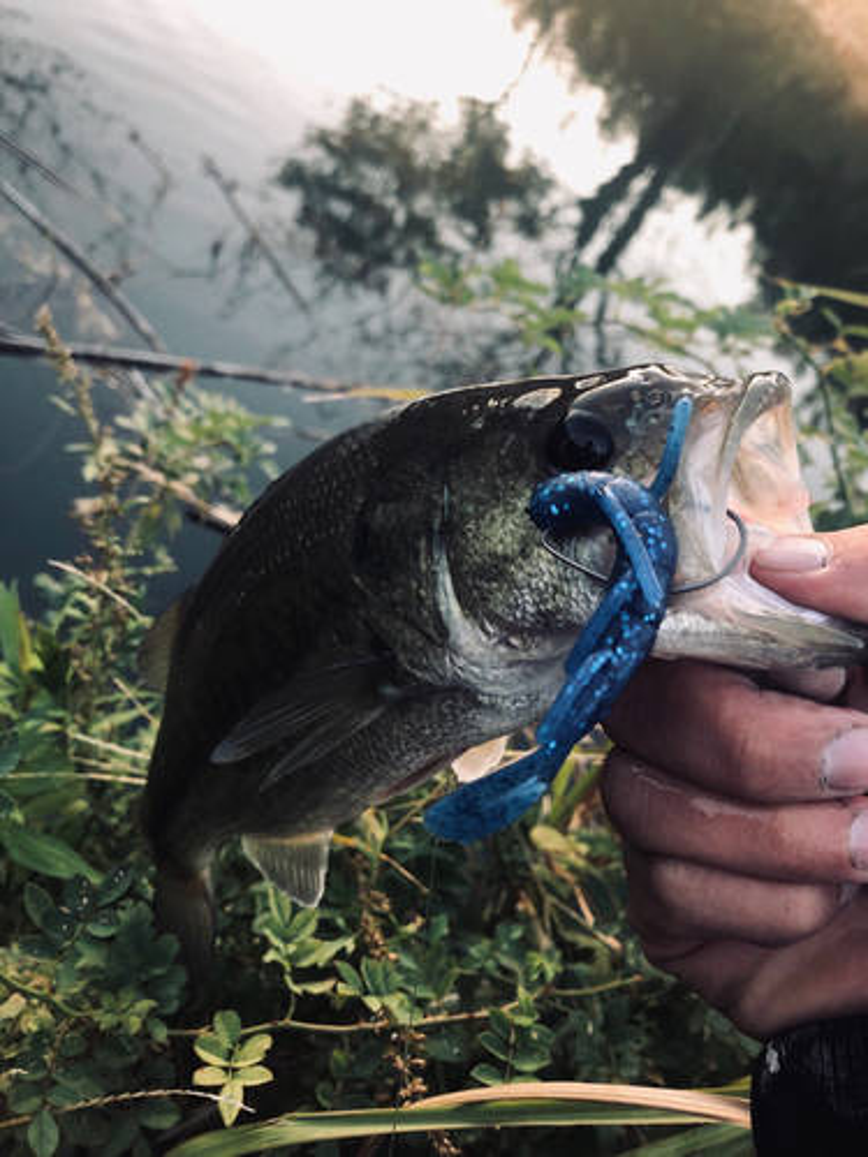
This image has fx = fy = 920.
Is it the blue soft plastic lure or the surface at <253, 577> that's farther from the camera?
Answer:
surface at <253, 577>
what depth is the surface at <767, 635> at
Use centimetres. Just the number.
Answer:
20.6
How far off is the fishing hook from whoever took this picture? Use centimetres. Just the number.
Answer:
20.5
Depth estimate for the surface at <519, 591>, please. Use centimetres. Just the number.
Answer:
23.7
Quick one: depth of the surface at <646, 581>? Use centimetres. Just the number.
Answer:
19.3
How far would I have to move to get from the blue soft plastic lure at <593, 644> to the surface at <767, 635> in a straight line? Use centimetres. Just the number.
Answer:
4.1
